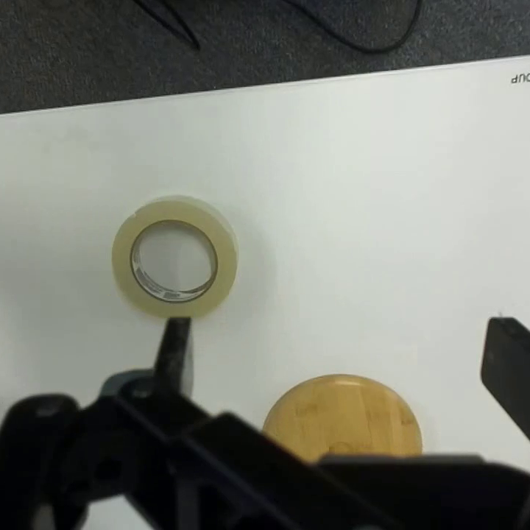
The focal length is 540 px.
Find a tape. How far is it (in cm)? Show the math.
Location: (158, 300)
Opposite edges: (112, 258), (237, 255)
Size in pixels = √((237 - 112)² + (258 - 255)²) = 125 px
Physical size ≈ 11.7 cm
Depth = focal length × physical size / size in pixels = 540 × 11.7 / 125 = 50.5 cm
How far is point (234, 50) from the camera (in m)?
1.144
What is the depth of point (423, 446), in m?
0.569
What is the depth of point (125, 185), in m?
0.500
